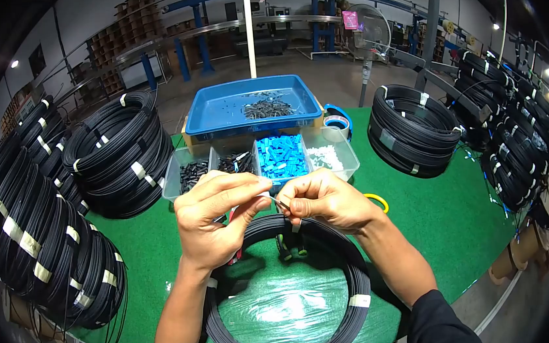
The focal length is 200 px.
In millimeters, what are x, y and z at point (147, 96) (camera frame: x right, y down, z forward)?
(-331, -202, 425)

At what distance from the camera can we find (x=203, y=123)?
542mm

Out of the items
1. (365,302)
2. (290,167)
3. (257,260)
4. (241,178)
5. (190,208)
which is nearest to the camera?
(190,208)

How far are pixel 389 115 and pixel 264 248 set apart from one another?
0.448 metres

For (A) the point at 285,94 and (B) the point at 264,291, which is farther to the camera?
(A) the point at 285,94

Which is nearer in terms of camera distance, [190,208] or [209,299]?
[190,208]

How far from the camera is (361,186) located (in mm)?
483

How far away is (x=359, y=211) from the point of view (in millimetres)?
211

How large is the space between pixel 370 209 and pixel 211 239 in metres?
0.179

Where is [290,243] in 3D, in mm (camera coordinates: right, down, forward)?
(33, 147, 393)

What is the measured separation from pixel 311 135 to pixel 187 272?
50.6cm

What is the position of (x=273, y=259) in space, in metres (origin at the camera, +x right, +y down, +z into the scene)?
(-0.001, 0.174, 0.372)

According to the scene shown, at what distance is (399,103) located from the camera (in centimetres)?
58.0

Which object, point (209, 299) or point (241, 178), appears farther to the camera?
point (209, 299)

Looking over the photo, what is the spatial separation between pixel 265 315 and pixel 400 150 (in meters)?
0.503

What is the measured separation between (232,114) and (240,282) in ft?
1.473

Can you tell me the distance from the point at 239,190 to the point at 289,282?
250mm

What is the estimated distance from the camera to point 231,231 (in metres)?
0.190

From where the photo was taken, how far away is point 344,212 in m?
0.210

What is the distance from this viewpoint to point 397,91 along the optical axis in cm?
55.2

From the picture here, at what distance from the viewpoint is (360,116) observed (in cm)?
69.9

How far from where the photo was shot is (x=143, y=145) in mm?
400

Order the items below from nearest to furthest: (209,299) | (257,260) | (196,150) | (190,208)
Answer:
(190,208) < (209,299) < (257,260) < (196,150)
